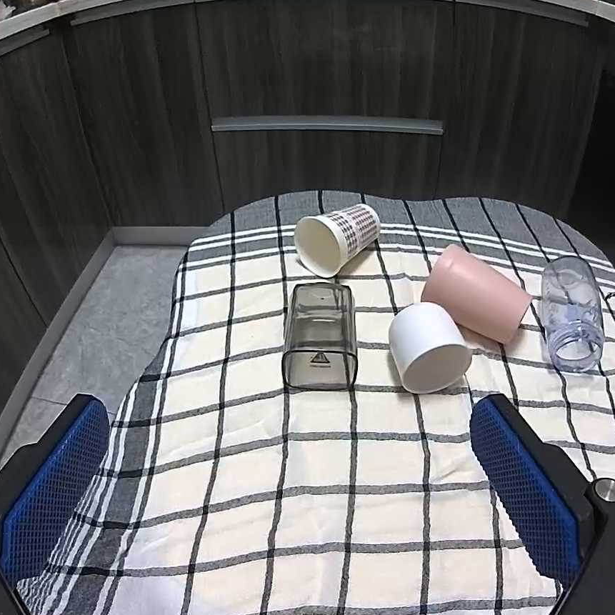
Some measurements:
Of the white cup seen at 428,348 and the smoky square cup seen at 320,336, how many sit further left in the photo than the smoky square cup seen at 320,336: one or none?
none
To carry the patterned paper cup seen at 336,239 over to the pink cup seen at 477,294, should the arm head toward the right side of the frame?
yes
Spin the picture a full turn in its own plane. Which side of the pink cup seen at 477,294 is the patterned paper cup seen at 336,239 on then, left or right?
left
